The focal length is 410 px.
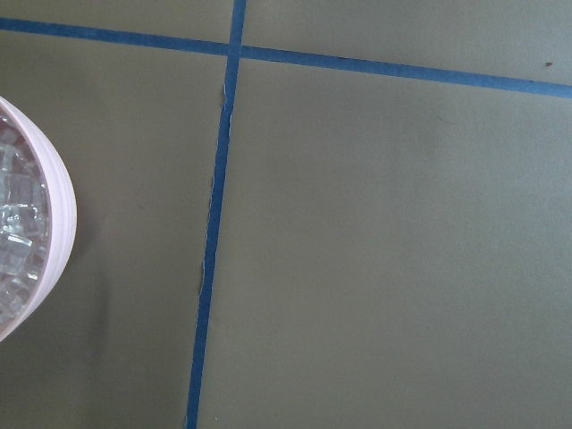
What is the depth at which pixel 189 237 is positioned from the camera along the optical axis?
1.150 ft

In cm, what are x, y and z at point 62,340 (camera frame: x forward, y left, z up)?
(35.5, 19.3, -11.0)

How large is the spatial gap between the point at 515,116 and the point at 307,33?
7.36 inches

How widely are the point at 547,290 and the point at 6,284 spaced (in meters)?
0.427

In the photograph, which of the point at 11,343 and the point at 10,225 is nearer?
the point at 10,225

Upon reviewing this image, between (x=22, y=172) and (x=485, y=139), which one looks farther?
(x=485, y=139)

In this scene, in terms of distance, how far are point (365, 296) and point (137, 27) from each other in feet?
0.970

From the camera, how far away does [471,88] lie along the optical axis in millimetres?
345

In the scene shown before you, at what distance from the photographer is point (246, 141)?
34.7 cm

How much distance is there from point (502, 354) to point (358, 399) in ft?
0.427

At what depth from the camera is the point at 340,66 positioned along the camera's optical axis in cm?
34.4

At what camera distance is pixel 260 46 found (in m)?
0.343

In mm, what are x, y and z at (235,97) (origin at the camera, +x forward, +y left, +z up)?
(345, 43, 96)

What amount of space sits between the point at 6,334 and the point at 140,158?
0.525 feet

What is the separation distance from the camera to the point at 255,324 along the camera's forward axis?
13.95 inches

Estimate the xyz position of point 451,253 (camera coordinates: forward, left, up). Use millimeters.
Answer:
(352, -140, -34)

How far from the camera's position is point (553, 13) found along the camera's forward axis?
1.121ft

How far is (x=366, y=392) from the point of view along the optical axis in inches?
14.05

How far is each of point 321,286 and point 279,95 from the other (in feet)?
0.542

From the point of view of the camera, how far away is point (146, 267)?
0.352 meters
